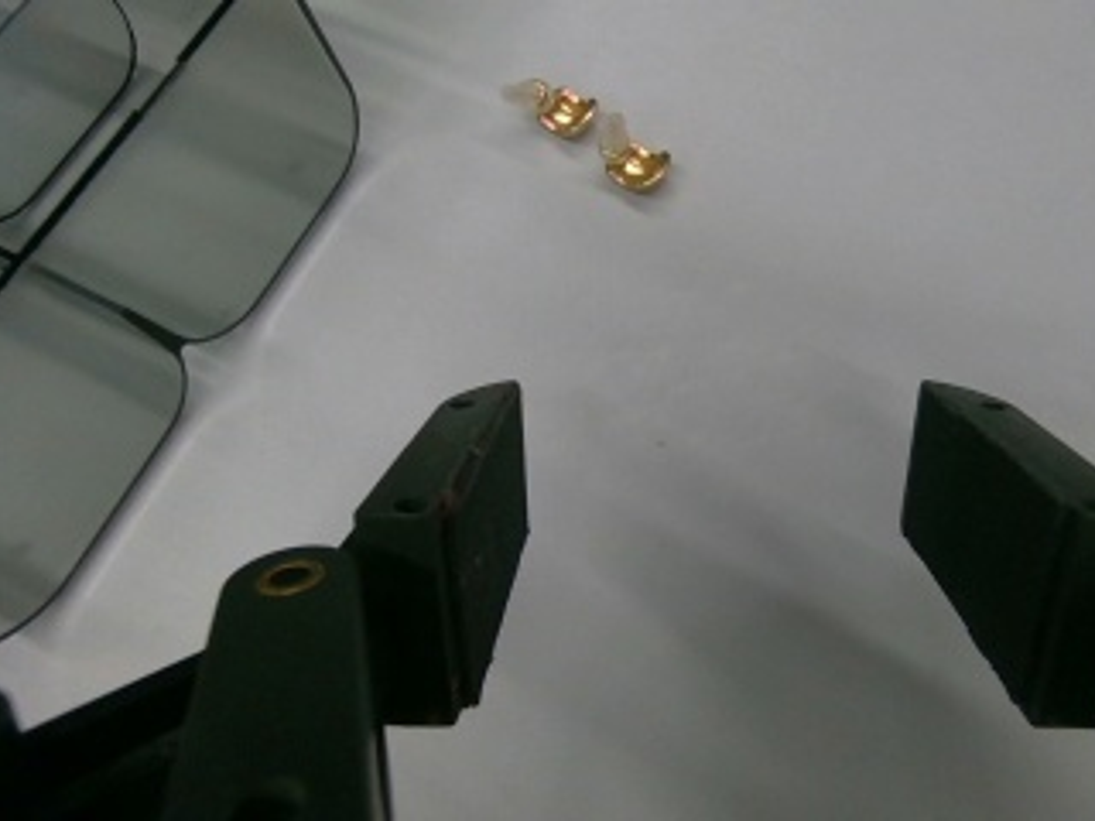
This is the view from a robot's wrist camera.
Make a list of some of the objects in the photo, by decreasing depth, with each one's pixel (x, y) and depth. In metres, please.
gold earring: [566, 114]; 0.155 m
gold earring: [634, 165]; 0.149 m

